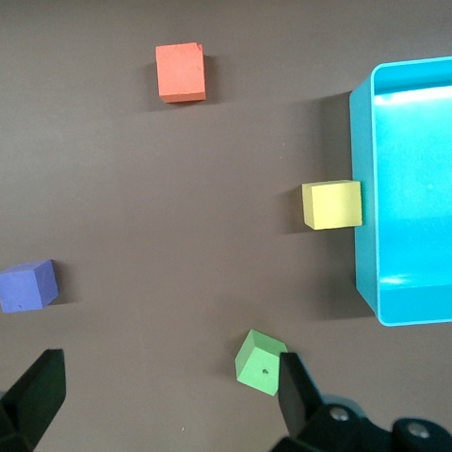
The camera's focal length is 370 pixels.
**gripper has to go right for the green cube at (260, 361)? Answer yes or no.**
Yes.

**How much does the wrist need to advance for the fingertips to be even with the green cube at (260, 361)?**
33.9cm in the pointing direction.

